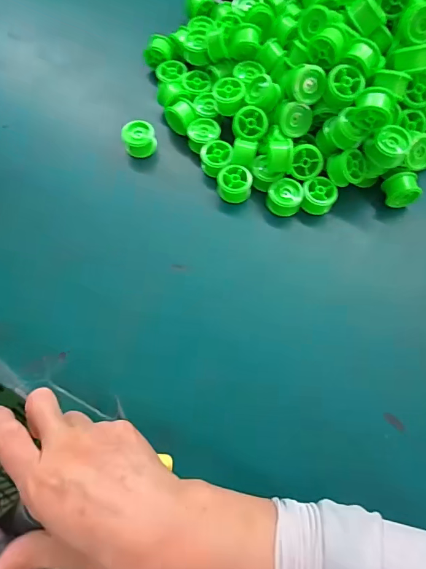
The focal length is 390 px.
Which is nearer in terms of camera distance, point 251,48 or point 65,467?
point 65,467

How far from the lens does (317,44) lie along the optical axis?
36.3 centimetres

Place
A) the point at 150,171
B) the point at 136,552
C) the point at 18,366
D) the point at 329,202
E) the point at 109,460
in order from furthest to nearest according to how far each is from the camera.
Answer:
the point at 150,171 > the point at 329,202 > the point at 18,366 > the point at 109,460 > the point at 136,552

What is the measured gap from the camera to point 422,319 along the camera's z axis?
1.233ft

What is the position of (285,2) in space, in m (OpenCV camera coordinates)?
(0.082, -0.316, 0.432)

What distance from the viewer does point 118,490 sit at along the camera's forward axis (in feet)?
0.769

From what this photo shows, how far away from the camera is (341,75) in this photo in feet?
1.185

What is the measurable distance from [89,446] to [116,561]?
6.5 cm

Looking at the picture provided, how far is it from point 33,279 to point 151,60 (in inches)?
11.44

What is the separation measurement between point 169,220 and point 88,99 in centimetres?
19.6

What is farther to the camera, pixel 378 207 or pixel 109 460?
pixel 378 207

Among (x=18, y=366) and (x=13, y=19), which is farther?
(x=13, y=19)

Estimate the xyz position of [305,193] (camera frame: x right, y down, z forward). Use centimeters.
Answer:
(9.3, -9.2, 38.7)

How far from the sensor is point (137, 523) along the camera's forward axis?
228mm

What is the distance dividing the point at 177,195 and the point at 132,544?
31.4 cm

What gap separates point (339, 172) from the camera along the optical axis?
37.9 centimetres

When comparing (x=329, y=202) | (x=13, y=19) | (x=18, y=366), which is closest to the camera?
(x=18, y=366)

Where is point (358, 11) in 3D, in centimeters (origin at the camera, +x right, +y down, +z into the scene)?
(13.7, -25.7, 36.3)

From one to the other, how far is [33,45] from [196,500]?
547mm

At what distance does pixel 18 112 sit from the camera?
1.514 feet

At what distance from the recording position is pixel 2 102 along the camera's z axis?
463 millimetres

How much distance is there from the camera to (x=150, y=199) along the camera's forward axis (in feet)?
1.369

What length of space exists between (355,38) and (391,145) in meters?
0.105
